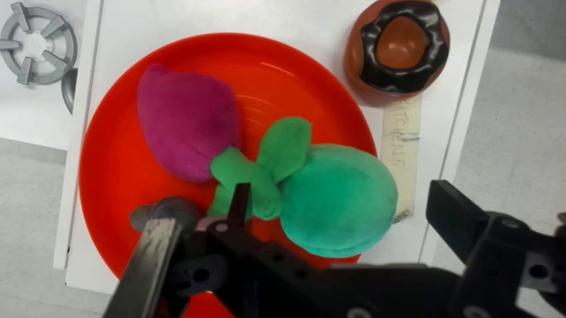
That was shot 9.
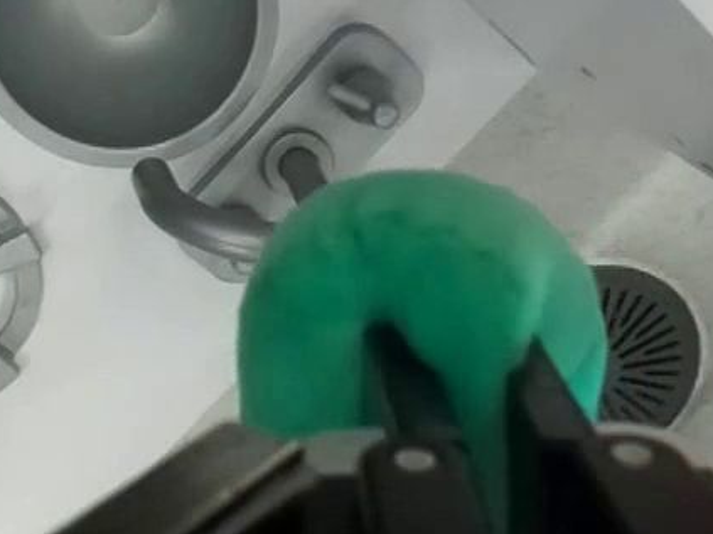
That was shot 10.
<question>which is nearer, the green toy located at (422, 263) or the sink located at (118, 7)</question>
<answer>green toy</answer>
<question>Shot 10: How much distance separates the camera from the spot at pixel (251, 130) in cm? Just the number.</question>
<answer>65.7</answer>
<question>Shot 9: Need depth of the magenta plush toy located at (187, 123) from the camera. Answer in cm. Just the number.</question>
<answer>17.3</answer>
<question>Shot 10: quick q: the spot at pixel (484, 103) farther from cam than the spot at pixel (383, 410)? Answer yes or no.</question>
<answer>Yes.</answer>
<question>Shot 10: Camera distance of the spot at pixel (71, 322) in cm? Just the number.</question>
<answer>68.6</answer>
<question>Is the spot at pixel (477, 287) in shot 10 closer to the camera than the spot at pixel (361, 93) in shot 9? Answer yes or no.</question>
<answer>Yes.</answer>
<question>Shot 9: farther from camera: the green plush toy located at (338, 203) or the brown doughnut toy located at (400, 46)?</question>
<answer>brown doughnut toy</answer>
